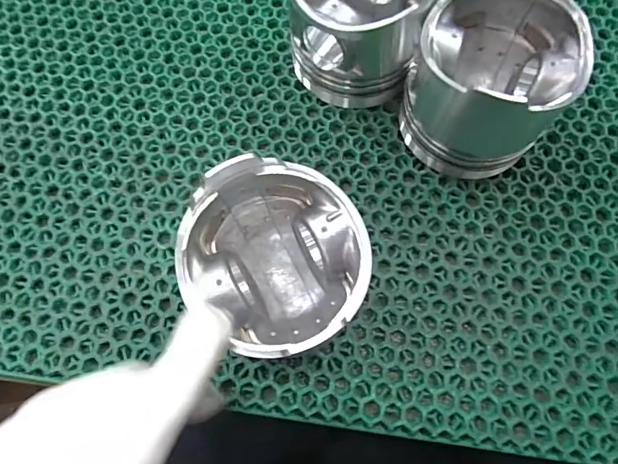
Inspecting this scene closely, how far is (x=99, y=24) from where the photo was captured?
33.5 cm

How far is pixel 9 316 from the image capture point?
0.893 ft

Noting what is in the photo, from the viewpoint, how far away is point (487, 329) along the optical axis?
264 millimetres

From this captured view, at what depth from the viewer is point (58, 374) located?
0.856ft

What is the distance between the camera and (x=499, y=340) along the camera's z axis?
0.260 meters

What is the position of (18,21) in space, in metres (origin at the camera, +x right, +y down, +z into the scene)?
(-0.226, -0.164, 0.338)

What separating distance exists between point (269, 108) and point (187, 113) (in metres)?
0.058

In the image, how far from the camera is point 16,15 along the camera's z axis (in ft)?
1.114

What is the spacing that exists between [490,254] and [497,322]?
42 mm

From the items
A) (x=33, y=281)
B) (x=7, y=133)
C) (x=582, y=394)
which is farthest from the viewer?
(x=7, y=133)

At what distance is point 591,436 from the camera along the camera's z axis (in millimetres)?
244

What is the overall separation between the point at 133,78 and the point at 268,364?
8.91 inches

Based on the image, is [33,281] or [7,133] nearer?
[33,281]

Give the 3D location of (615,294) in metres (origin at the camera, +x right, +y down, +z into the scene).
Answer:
(0.188, 0.038, 0.267)

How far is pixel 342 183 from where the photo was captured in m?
0.293

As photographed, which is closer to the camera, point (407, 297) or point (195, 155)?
point (407, 297)

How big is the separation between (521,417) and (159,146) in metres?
0.283

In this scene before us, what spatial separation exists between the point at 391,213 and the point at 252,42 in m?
0.168

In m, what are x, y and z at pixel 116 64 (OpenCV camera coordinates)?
(-0.143, -0.125, 0.324)

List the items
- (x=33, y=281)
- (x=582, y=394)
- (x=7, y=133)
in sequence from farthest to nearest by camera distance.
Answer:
1. (x=7, y=133)
2. (x=33, y=281)
3. (x=582, y=394)

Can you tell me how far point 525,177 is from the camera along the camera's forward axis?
0.289 metres
